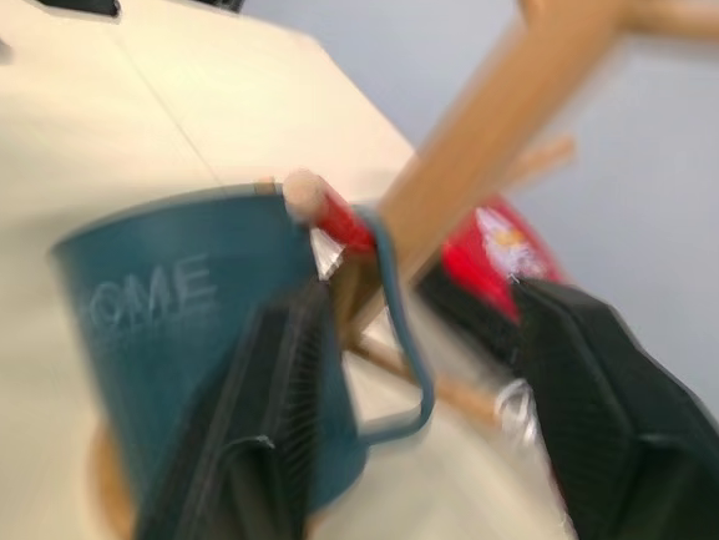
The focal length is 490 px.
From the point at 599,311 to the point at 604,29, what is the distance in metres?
0.09

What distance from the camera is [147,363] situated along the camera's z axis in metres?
0.13

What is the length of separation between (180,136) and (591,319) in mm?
409

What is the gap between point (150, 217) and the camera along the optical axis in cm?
12.4

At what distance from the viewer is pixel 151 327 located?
12.4 cm

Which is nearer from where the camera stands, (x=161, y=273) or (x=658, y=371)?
(x=658, y=371)

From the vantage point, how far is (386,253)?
14.9 cm

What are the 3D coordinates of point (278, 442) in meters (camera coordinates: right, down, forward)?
(-0.010, 0.022, 0.062)

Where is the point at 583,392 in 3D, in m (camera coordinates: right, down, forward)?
(0.031, 0.017, 0.069)

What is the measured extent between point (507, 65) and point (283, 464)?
0.408ft

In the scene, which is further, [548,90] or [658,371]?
[548,90]

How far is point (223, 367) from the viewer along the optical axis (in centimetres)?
7.2

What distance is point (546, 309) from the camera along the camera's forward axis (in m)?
0.08

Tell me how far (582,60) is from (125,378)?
14.7 cm

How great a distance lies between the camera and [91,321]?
0.430 ft

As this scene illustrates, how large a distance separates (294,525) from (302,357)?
2.4cm

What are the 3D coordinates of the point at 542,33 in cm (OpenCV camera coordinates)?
(5.0, -6.5, 13.3)

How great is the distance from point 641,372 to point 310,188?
7.7 cm

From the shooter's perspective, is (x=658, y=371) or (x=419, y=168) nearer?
(x=658, y=371)

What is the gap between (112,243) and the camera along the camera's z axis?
12.4 cm

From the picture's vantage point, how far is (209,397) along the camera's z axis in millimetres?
67
